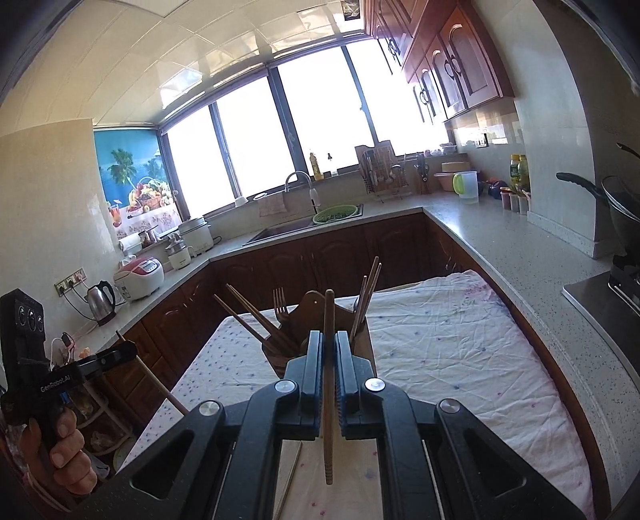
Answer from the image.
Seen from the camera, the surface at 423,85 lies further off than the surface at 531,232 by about 21.9 inches.
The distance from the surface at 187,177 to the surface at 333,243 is 72.0 inches.
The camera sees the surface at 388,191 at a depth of 62.7 inches.
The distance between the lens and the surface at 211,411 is 2.3 inches.
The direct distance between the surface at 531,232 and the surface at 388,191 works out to 44.4 inches.
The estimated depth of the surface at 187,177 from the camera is 83.5 inches.
